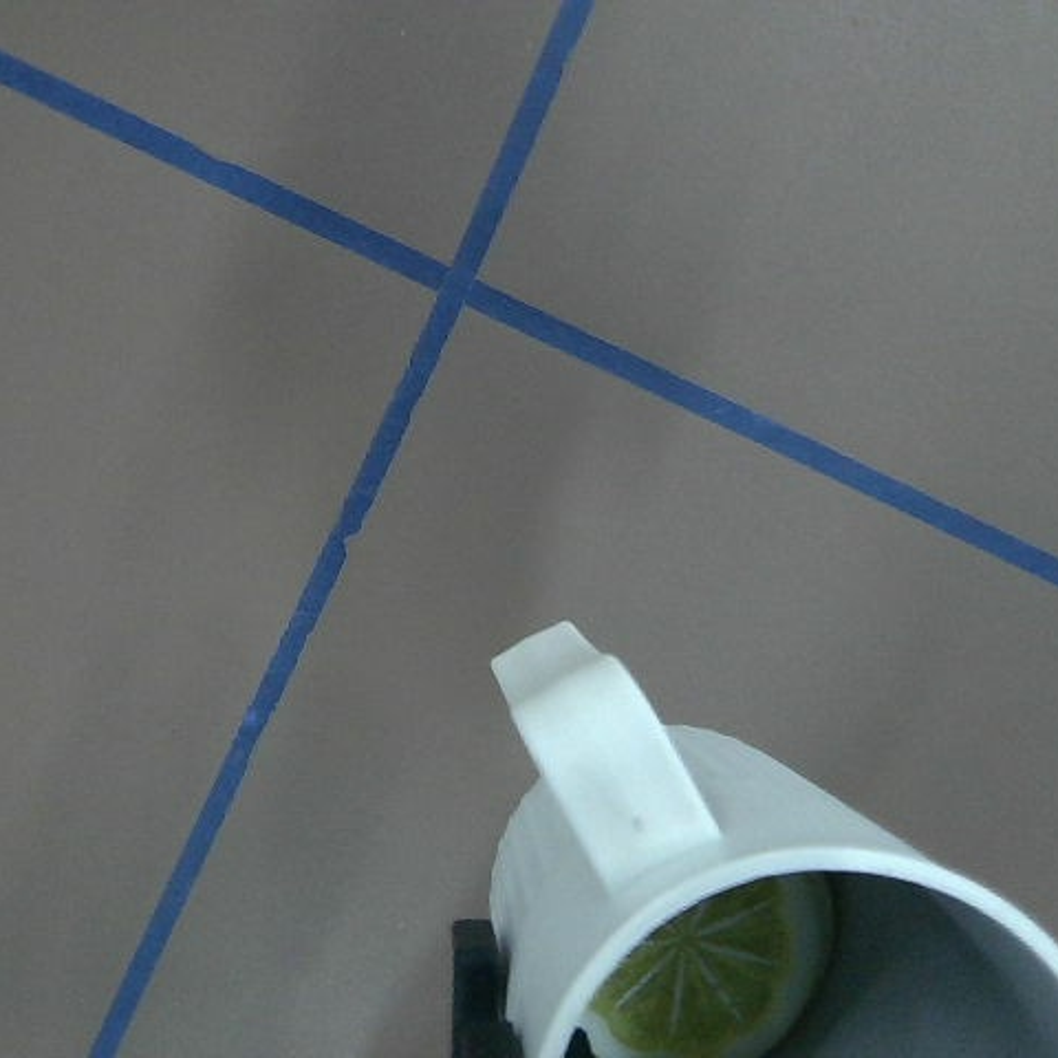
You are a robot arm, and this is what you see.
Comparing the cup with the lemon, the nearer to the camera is the cup.
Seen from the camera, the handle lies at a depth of 6.0 inches.
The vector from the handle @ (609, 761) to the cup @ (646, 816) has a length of 0.4 inches.
